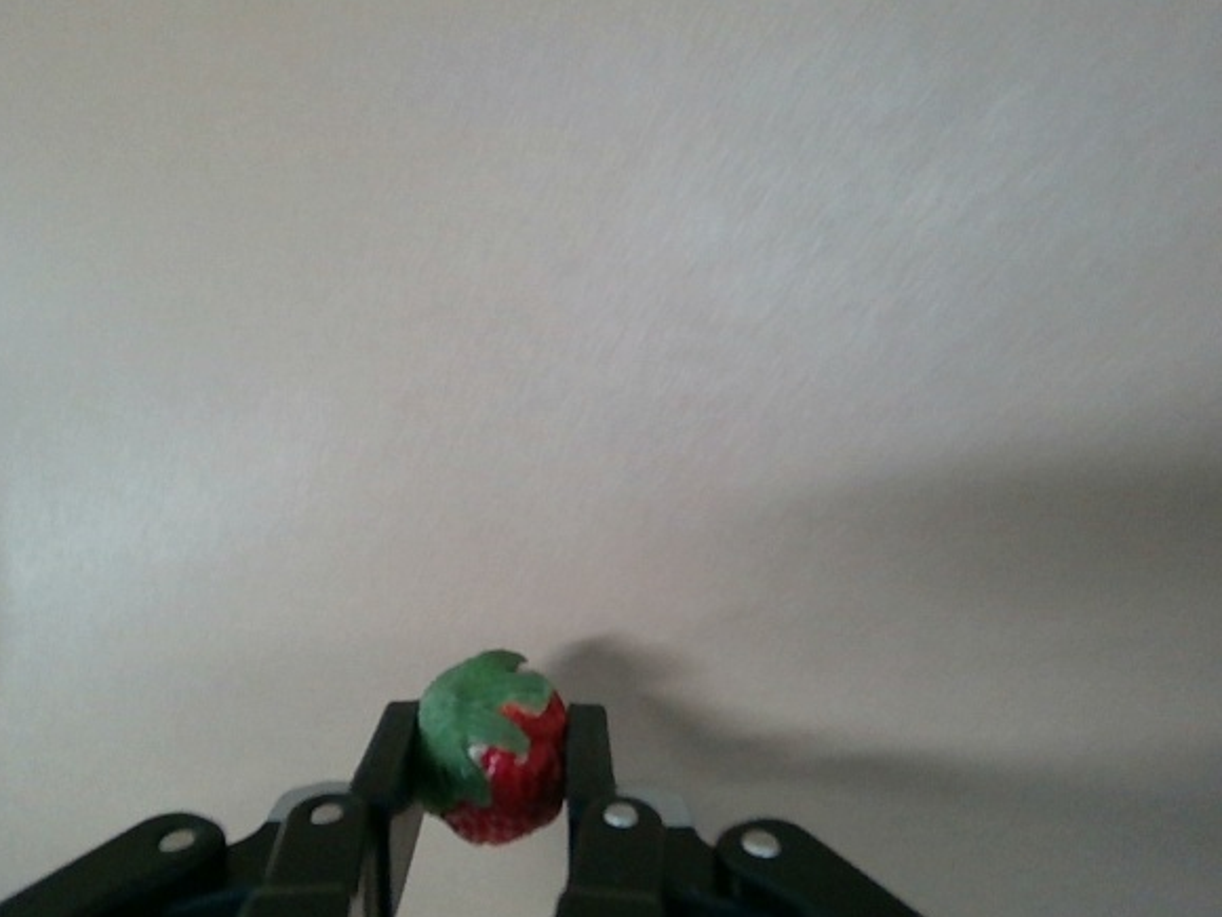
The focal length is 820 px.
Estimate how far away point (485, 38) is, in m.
0.167
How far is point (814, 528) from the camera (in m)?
0.147
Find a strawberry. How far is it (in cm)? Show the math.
Position in the image: (489, 717)
Endpoints: (487, 842), (494, 653)
Apparent size = sqrt((494 - 487)**2 + (842 - 653)**2) = 189 px
Real size ~ 3.1 cm
Distance = focal length * real size / apparent size = 820 * 3.1 / 189 = 13.4 cm
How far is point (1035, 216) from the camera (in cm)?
12.6
